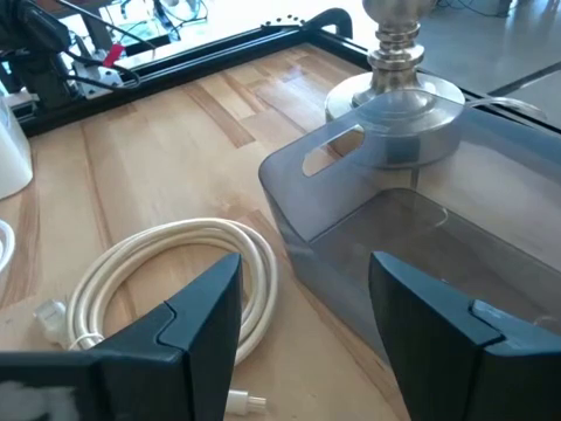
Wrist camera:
Question: How much do the fingers need to go left or right to get in line with the translucent grey bin at (520, 218), in millimeters? Digits only. Use signs: + is right.
Answer: +166

Question: In the direction the gripper is pointing, how far off is the translucent grey bin at (520, 218), in millimeters? Digits only.
Answer: 161

